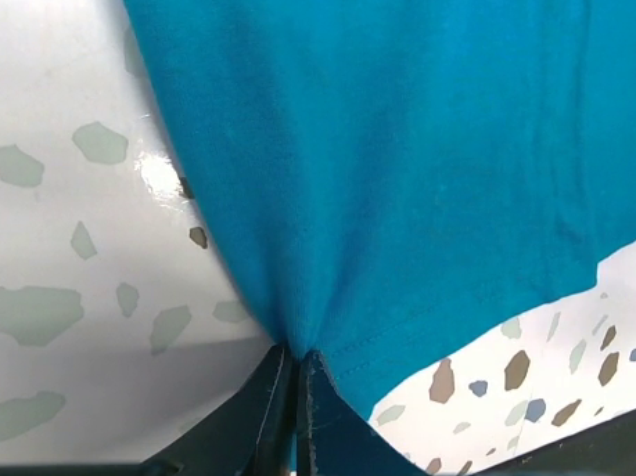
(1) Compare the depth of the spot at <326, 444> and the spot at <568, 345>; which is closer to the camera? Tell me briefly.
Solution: The spot at <326, 444> is the nearer one.
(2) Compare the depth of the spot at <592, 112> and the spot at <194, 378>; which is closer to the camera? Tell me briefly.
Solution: The spot at <194, 378> is the nearer one.
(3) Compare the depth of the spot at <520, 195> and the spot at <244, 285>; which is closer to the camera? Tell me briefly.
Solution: The spot at <244, 285> is the nearer one.
